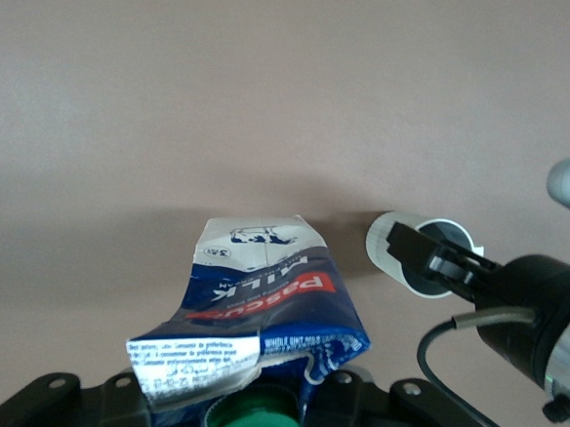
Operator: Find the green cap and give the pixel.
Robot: (251,424)
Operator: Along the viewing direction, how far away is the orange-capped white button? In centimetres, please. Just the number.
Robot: not in the image
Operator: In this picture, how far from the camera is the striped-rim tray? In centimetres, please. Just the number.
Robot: not found
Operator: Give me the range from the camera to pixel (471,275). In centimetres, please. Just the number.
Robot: 26.8
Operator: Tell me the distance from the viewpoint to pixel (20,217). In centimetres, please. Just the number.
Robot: 38.6
